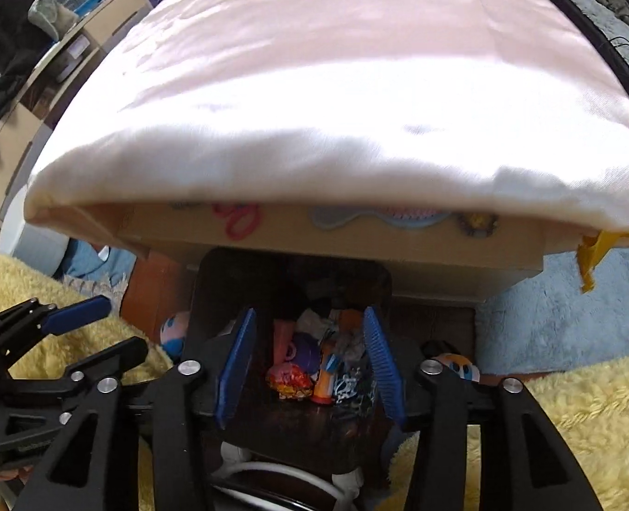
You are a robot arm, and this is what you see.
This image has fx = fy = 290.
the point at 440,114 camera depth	0.087 meters
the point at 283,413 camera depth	0.387 meters
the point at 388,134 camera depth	0.092 meters
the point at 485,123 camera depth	0.081 meters
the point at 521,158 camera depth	0.076 meters
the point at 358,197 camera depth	0.104 meters
